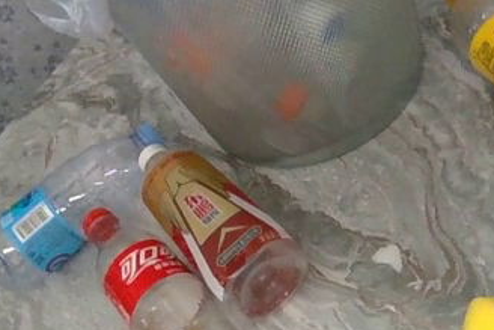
1. How long is the blue label @ (32, 222), measured along its longest visible side?
2.8 in or so.
2. Determine the physical width of the blue label @ (32, 222).
It measures about 1.8 in.
3. How much distance separates the camera from the blue label @ (32, 222)?
Roughly 20.5 in.
